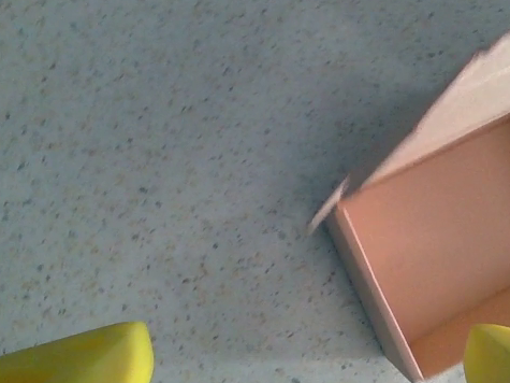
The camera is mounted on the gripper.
Euclidean distance, fingertips → the paper box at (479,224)?
=> about 0.206 m
